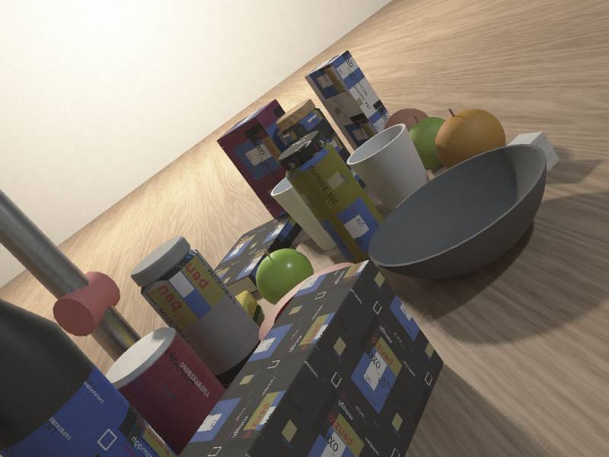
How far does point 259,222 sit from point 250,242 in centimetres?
19.7

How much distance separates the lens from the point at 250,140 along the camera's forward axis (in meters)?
0.961

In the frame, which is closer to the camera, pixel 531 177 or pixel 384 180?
pixel 531 177

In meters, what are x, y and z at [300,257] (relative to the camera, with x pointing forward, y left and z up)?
(0.709, 0.005, -0.032)

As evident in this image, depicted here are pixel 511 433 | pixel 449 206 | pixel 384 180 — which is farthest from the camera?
pixel 384 180

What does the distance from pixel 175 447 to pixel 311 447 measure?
21.0 cm

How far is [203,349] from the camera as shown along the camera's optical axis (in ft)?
1.980

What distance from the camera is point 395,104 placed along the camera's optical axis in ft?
4.271

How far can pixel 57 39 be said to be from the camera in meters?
3.653

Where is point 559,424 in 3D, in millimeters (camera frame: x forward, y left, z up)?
(346, -138, -106)

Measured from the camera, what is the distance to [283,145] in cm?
95.6

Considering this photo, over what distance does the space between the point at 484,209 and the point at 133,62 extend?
348.5 cm

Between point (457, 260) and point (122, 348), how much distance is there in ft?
1.580

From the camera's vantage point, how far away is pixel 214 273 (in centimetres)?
61.6

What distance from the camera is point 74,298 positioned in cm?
76.8

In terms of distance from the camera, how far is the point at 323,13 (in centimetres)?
389.1

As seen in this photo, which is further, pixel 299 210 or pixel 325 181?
pixel 299 210
